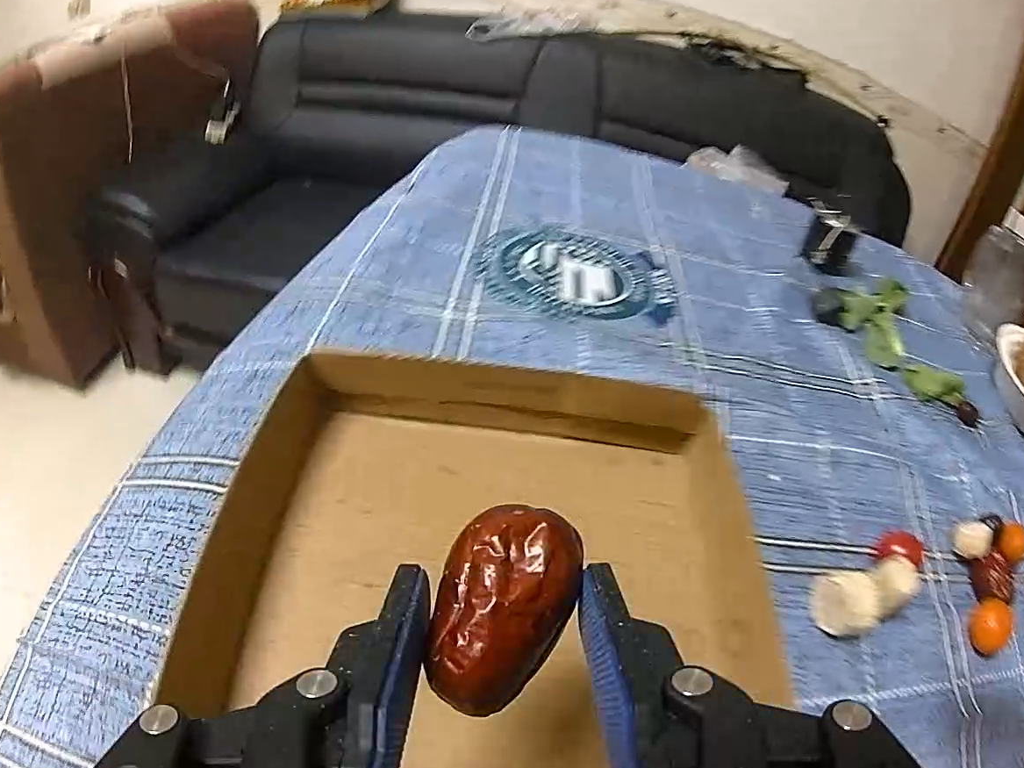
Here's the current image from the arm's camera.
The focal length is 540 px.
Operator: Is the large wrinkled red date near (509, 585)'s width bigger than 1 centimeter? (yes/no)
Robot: Yes.
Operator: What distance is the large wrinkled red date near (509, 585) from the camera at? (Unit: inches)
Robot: 4.2 inches.
